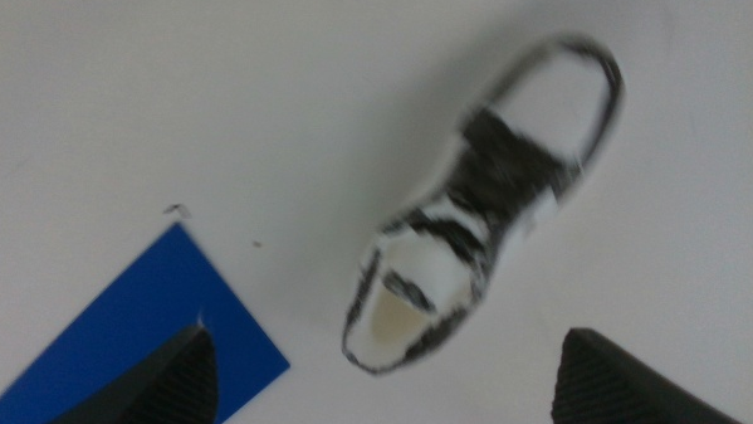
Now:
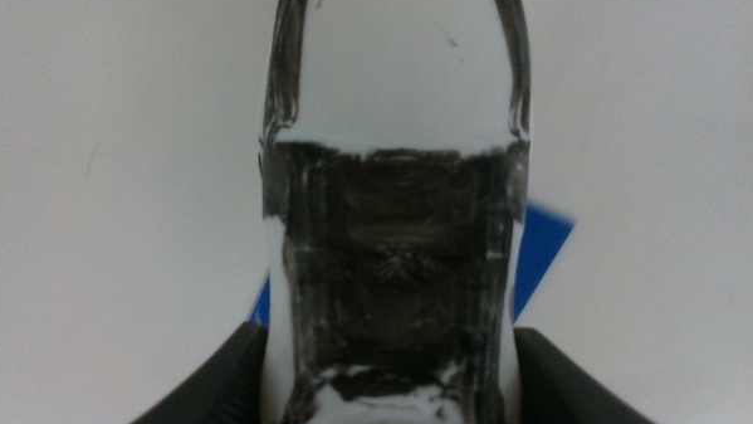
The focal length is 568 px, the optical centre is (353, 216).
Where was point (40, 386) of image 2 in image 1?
out of view
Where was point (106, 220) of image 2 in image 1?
out of view
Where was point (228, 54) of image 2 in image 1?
[107, 169]
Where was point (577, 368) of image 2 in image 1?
on the gripper
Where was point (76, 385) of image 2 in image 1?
out of view
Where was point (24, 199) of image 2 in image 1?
out of view
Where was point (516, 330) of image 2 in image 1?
on the gripper
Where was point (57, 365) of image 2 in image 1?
out of view
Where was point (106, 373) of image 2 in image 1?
out of view
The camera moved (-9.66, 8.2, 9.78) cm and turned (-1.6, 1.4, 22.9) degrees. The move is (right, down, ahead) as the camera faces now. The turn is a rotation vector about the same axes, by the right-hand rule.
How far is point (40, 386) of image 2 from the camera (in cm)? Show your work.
Same point in image 1: out of view, so can't triangulate
Estimated depth ≈ 26.5 cm
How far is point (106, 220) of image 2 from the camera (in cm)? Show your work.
Same point in image 1: out of view, so can't triangulate
Estimated depth ≈ 23.7 cm
